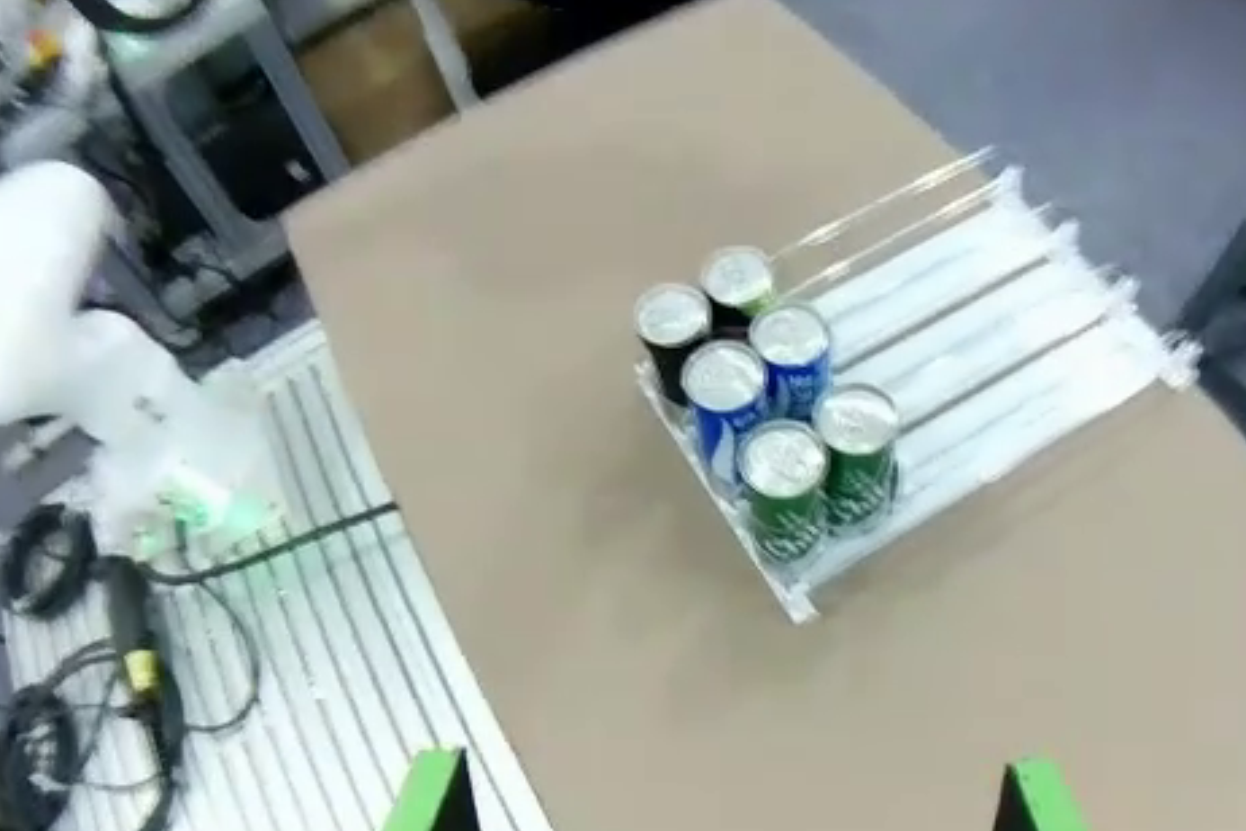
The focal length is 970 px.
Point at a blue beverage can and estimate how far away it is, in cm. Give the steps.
Position in the image: (794, 346)
Endpoints: (768, 372), (830, 352)
Size in the image = sqrt((830 - 768)^2 + (372 - 352)^2) = 65 px
Actual size ≈ 4.1 cm
Depth = focal length * actual size / size in the image = 970 * 4.1 / 65 = 61.2 cm
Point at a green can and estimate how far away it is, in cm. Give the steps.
Position in the image: (783, 462)
Endpoints: (745, 493), (821, 493)
Size in the image = 821 - 745 = 76 px
Actual size ≈ 4.5 cm
Depth = focal length * actual size / size in the image = 970 * 4.5 / 76 = 57.4 cm
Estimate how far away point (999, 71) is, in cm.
210.0
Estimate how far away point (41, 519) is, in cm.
96.1
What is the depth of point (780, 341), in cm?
61.4
